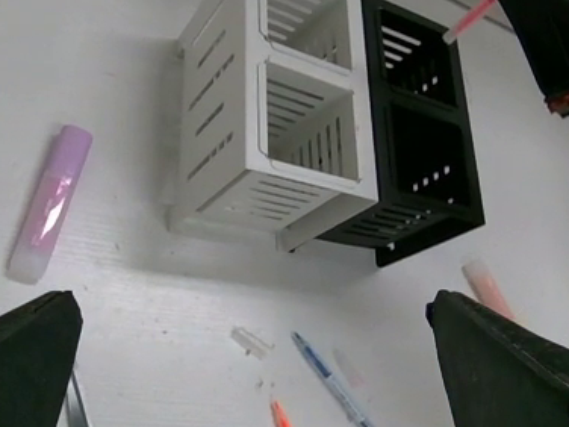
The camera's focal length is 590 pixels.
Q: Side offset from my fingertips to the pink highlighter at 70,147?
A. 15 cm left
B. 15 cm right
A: A
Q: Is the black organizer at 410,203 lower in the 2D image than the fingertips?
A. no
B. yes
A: A
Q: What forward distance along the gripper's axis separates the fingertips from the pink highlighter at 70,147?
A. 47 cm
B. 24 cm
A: B
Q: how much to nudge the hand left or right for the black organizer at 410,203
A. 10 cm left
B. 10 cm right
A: B
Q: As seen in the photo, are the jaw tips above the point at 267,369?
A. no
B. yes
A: B
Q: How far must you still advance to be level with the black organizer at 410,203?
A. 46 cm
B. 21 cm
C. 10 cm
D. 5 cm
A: B
